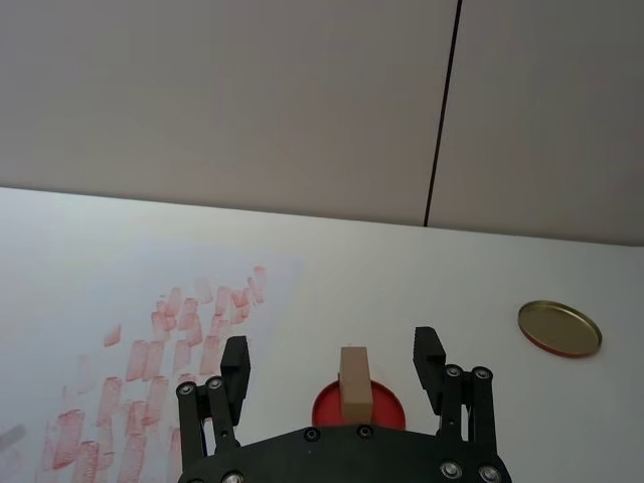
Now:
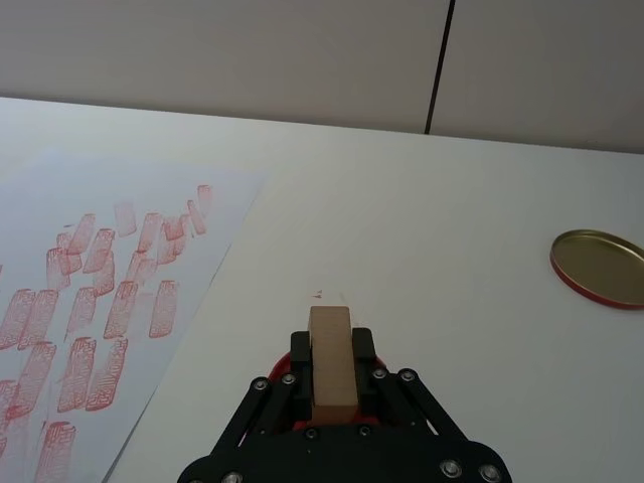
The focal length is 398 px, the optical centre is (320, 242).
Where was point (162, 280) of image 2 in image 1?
[236, 335]
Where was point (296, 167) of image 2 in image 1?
[327, 253]
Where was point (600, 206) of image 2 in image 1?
[555, 283]
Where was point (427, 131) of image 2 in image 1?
[425, 223]
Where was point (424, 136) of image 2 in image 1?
[423, 228]
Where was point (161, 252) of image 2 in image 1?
[233, 315]
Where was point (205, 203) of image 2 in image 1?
[262, 280]
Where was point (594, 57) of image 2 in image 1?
[541, 176]
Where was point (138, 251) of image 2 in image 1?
[216, 314]
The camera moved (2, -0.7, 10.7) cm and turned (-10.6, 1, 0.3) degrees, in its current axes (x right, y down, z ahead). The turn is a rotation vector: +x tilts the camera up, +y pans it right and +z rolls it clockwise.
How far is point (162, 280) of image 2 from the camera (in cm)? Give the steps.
In image 1: (236, 335)
Lens distortion: small
Without the rotation = (236, 335) rotated by (10.6, -1, -0.3) degrees = (231, 260)
Shift in x = 231 - 162 = 69 px
Pixels from centre = 231 - 320 = -89 px
Depth = (focal length * move right - pixels from centre * move ahead) / shift = (398 * 2 - (-89) * 10.7) / 69 = (796 - (-952.3)) / 69 = 1748.3 / 69 = 25.3 cm
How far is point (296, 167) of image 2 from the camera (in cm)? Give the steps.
In image 1: (327, 253)
Lens distortion: small
Without the rotation = (327, 253) rotated by (10.6, -1, -0.3) degrees = (320, 179)
Shift in x = 320 - 296 = 24 px
Pixels from centre = 320 - 320 = 0 px
Depth = (focal length * move right - pixels from centre * move ahead) / shift = (398 * 2 - 0 * 10.7) / 24 = (796 - 0) / 24 = 796 / 24 = 33.2 cm
